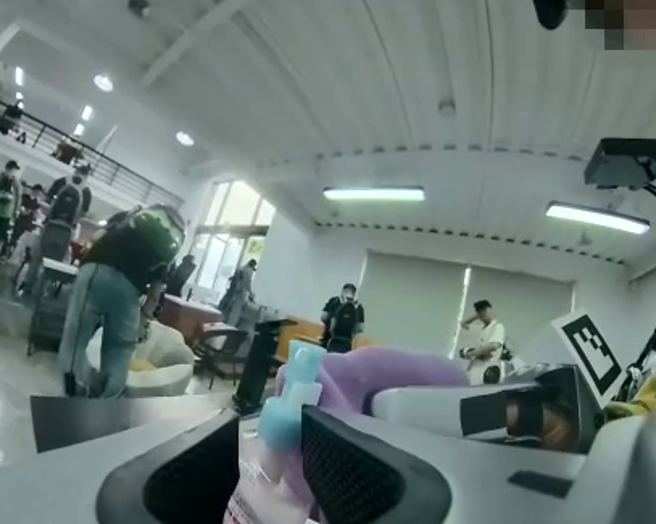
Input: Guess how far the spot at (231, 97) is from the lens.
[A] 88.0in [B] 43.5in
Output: [A]
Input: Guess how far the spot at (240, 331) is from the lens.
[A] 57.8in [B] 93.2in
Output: [B]
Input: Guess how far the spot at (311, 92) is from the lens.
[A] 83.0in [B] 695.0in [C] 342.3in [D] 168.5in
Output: [A]
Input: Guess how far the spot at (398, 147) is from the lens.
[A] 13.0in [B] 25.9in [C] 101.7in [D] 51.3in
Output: [C]
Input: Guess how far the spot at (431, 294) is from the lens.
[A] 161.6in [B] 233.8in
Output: [A]
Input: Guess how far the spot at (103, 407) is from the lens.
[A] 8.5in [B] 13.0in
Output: [A]
